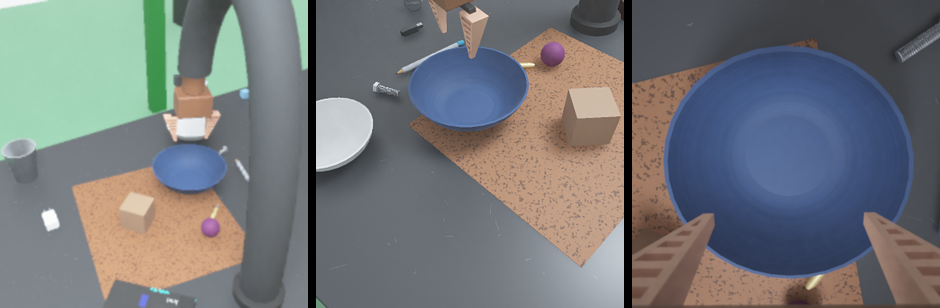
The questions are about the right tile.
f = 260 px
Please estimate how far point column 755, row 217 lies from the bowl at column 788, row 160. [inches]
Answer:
2.3 inches
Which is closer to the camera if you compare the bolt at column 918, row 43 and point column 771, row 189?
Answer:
The bolt at column 918, row 43
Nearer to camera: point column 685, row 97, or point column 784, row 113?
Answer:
Point column 685, row 97
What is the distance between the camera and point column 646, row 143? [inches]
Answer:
9.1 inches
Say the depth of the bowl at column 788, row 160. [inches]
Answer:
8.9 inches
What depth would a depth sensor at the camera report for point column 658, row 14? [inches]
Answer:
7.8 inches
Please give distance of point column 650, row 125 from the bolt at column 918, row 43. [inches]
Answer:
8.8 inches
